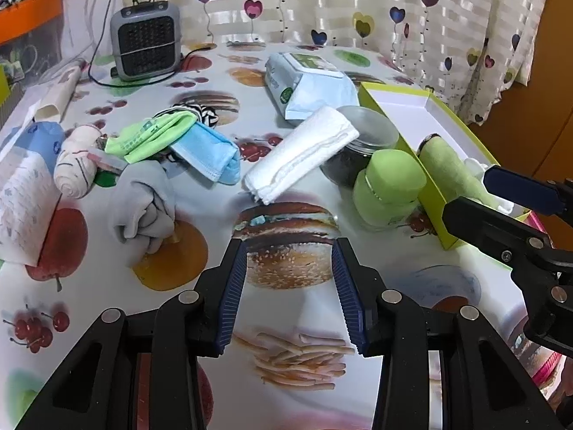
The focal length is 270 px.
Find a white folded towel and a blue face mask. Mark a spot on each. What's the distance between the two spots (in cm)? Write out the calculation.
White folded towel: at (300, 152), depth ≈ 22.0 cm
Blue face mask: at (207, 152), depth ≈ 21.0 cm
Difference across the image ≈ 7.5 cm
Depth difference = 22.0 - 21.0 = 1.0 cm
Distance = √(difference across the image² + depth difference²) = √(7.5² + 1.0²) = 7.6 cm
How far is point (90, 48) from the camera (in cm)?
50.8
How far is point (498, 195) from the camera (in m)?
0.133
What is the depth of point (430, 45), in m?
0.707
